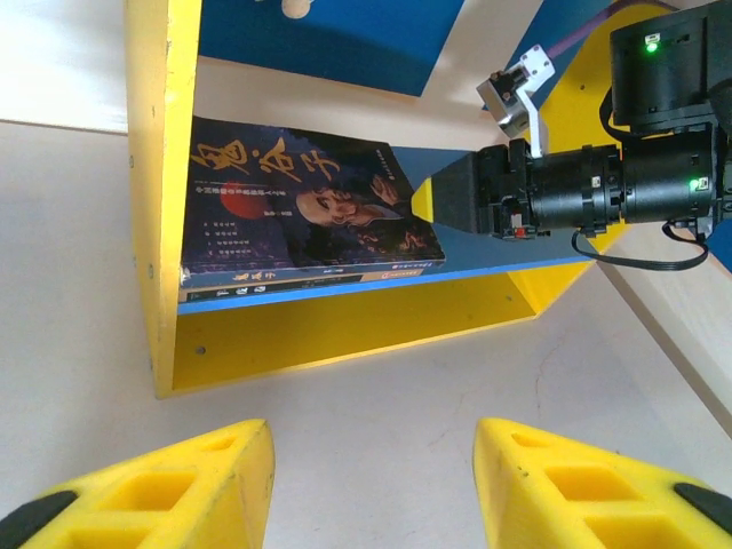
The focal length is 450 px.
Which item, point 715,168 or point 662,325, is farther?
point 662,325

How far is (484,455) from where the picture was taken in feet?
0.284

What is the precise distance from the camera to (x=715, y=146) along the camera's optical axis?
254 millimetres

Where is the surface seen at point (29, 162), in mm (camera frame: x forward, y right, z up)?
(526, -399, 131)

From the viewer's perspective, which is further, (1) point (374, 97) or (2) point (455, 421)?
(1) point (374, 97)

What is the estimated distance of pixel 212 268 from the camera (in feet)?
0.995

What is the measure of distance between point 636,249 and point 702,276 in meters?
0.120

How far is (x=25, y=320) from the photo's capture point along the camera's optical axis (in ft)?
1.341

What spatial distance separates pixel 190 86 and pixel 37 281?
1.155 ft

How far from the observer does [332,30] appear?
0.587 meters

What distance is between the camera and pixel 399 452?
448mm

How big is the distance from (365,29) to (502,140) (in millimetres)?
359

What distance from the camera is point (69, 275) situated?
1.482 feet

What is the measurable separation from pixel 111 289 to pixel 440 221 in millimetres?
342

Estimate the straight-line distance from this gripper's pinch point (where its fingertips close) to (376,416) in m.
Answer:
0.388

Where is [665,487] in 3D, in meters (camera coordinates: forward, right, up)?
(0.063, 0.042, -0.030)

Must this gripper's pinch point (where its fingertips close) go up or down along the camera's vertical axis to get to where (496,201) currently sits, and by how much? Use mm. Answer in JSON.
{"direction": "up", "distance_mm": 86}

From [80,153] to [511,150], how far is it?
1.745ft

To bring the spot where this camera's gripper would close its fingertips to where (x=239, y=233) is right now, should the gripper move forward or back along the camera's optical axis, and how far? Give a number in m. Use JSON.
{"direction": "forward", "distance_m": 0.228}

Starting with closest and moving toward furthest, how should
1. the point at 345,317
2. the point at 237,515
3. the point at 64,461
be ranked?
the point at 237,515, the point at 64,461, the point at 345,317

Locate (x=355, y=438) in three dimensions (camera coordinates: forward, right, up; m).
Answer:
(0.442, -0.011, -0.162)

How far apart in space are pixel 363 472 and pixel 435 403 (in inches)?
4.70

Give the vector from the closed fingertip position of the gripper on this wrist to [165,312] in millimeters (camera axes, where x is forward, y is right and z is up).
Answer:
(217, -141, 8)

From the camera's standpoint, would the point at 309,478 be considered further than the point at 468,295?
No

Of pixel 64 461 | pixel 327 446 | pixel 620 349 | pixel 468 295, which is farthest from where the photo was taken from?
pixel 620 349

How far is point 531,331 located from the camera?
0.630m

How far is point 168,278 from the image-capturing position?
0.938 ft
